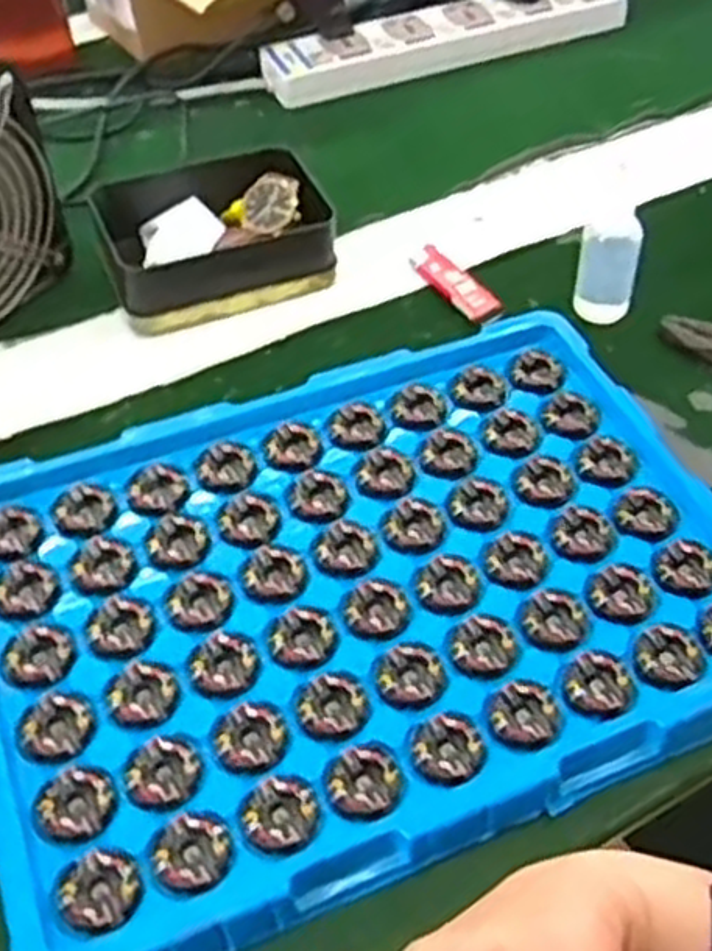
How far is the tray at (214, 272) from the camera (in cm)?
68.6
